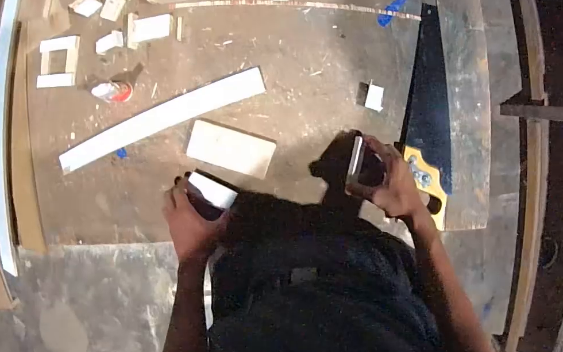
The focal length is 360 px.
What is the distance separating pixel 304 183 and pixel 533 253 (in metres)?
1.087

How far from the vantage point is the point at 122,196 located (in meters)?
0.669

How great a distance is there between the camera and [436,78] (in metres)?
0.568

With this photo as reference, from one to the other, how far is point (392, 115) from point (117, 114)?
51.3 cm

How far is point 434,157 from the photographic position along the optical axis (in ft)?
1.921

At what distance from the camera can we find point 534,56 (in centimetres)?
98.5

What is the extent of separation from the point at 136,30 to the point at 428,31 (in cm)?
52.4

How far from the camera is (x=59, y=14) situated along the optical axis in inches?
23.17

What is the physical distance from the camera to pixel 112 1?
58.1 centimetres

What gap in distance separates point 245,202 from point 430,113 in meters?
0.363

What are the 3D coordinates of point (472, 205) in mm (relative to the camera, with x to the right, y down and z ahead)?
(359, 46, 600)

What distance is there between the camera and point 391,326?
36.9 centimetres

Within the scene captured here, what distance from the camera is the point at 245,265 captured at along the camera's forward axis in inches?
18.93

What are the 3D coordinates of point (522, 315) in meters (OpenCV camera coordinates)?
(1.046, 0.564, 1.189)

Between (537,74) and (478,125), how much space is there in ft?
2.445

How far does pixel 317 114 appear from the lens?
0.611m

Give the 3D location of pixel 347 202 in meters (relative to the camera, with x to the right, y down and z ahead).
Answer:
(0.119, 0.048, 0.636)

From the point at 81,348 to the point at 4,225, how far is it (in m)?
1.226
